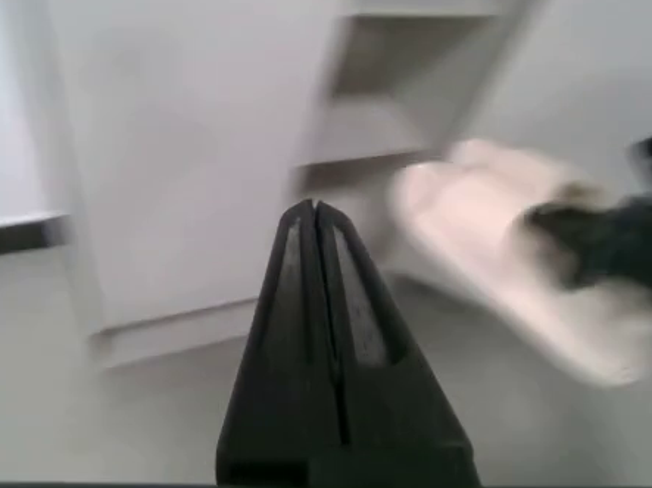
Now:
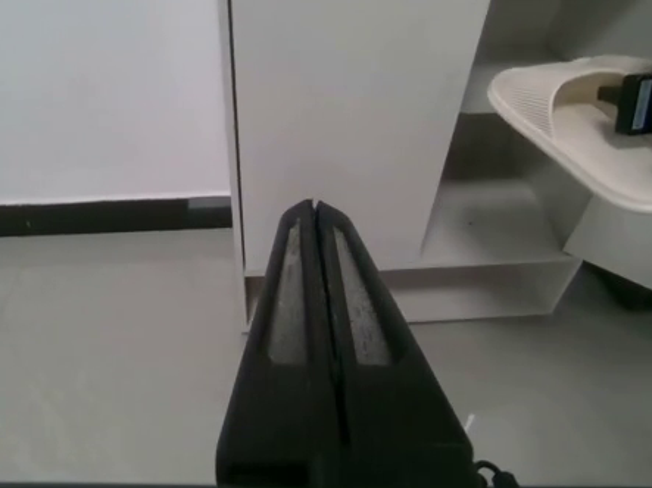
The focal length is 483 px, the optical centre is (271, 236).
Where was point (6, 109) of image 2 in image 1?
out of view
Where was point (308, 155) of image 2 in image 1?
[128, 311]
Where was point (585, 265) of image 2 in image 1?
hidden
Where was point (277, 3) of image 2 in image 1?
[76, 217]
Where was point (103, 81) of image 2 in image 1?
out of view
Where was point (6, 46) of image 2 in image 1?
out of view
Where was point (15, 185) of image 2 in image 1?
out of view
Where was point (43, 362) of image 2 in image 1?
out of view
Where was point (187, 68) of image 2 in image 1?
out of view
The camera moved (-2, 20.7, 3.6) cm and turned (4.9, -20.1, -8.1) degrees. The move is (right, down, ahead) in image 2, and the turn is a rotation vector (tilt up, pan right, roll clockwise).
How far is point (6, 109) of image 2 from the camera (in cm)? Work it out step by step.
In image 1: out of view, so can't triangulate
Depth by eye ~ 71.3 cm
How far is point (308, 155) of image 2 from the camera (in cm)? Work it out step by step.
In image 1: (128, 311)
Lens distortion: small
With the camera's turn undone = (128, 311) rotated by (-4.9, 20.1, 8.1) degrees = (288, 341)
Parallax in y = 341 - 155 = 186 px
Pixels from centre = 341 - 236 = 105 px
Depth = (focal length * move down - pixels from centre * move ahead) / parallax = (483 * 20.7 - 105 * 3.6) / 186 = (9998.1 - 378) / 186 = 9620.1 / 186 = 51.7 cm
